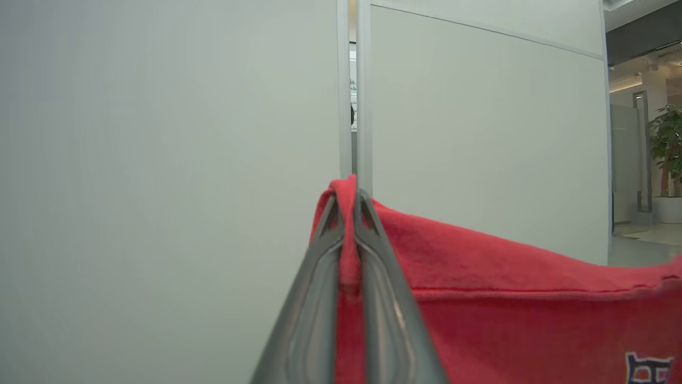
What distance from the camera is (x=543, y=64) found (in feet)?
2.725

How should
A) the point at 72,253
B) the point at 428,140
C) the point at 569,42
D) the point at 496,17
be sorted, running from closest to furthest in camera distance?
the point at 72,253 < the point at 428,140 < the point at 496,17 < the point at 569,42

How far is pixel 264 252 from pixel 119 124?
0.369 metres

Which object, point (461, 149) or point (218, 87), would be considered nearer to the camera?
point (218, 87)

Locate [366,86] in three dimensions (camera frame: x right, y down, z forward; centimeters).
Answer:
(5.9, -23.1, 63.1)

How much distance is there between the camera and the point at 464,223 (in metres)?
0.711

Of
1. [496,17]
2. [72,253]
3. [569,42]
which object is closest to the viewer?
[72,253]

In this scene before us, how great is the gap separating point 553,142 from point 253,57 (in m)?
0.934

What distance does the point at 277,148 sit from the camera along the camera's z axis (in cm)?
55.8

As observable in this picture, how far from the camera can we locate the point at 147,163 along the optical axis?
48.2cm

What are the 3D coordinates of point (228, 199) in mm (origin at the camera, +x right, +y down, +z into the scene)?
(-232, 36, 526)

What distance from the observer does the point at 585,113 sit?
2.921ft

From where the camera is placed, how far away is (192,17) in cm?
51.2

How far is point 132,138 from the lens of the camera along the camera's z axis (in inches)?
18.69

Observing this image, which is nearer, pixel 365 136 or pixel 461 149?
pixel 365 136

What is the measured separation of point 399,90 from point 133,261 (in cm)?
68.6

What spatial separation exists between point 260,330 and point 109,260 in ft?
1.041

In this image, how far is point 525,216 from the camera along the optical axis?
78.0 cm

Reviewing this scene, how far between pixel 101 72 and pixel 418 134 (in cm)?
68.5

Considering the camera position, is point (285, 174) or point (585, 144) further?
point (585, 144)

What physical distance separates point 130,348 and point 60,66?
21.16 inches

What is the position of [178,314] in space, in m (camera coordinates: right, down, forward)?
(-0.321, 0.259, 0.491)

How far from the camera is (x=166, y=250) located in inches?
19.19
